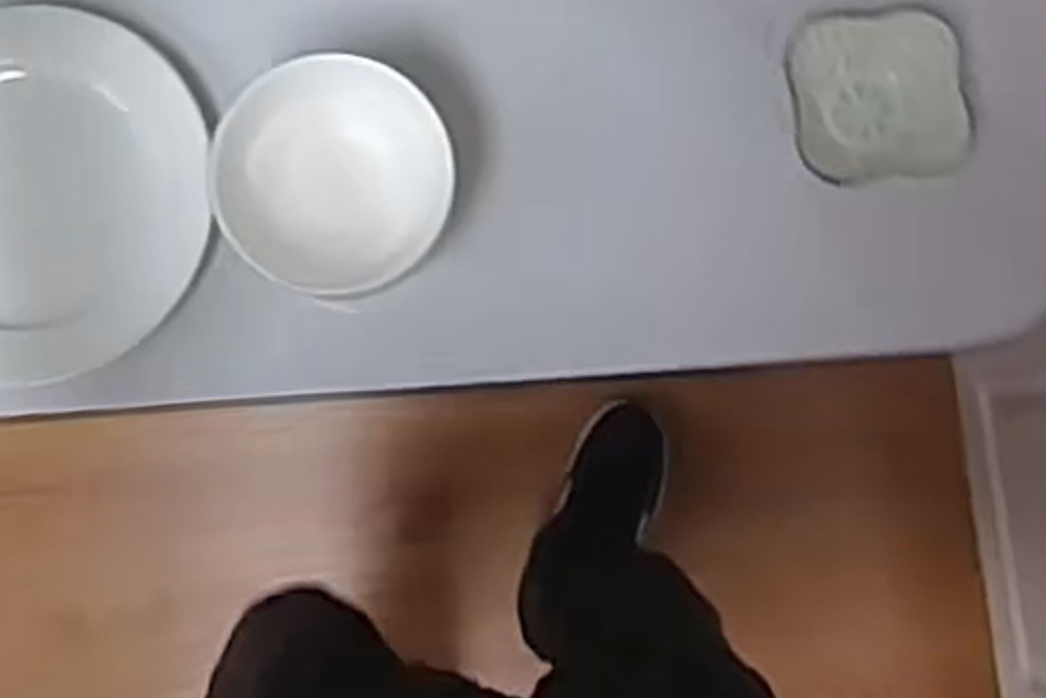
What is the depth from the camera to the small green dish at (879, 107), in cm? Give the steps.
Edge pixels: (790, 95), (967, 95)
Physical span parallel to the image plane ≈ 9.1 cm
Span in pixels = 967 - 790 = 177 px
Focal length ≈ 1350 px
Distance = focal length · physical span / span in pixels = 1350 · 9.1 / 177 = 69.4 cm
